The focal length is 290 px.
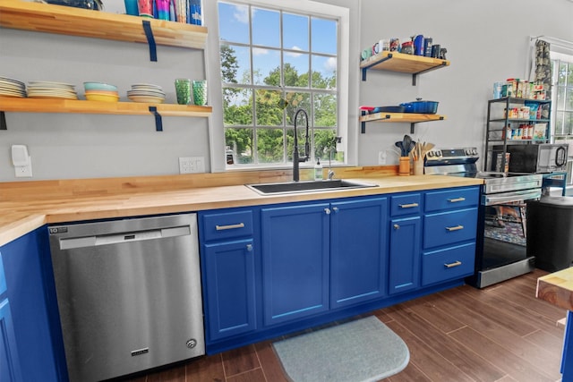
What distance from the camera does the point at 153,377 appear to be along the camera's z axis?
152 centimetres

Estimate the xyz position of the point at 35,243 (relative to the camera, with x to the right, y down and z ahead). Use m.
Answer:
(-1.05, 0.22, 1.21)

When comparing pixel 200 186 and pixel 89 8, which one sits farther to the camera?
pixel 200 186

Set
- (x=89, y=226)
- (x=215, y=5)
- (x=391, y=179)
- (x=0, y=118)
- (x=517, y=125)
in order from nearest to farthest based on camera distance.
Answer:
(x=89, y=226), (x=0, y=118), (x=215, y=5), (x=391, y=179), (x=517, y=125)

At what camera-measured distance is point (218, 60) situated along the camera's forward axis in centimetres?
204

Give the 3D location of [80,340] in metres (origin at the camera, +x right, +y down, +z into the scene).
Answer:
(-0.97, 0.70, 1.36)

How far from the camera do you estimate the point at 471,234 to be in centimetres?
231

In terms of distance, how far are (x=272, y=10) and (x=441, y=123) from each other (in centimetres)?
196

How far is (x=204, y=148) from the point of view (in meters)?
2.06

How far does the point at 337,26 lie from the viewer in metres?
2.47

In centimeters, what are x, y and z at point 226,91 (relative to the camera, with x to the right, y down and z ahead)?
(-47, -77, 223)

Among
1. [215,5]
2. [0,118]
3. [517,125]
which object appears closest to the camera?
[0,118]

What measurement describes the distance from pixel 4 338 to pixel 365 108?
2.55m

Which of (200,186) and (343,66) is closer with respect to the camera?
(200,186)

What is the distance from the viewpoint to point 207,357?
1671 millimetres

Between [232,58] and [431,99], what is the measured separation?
1962 mm

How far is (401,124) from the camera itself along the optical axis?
2754mm

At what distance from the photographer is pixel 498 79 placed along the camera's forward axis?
325 centimetres

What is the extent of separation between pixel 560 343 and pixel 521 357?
0.32 meters

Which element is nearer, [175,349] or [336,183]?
[175,349]

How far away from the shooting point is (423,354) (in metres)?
1.63

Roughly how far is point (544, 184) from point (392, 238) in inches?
94.6

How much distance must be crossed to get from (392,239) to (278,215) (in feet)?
2.88
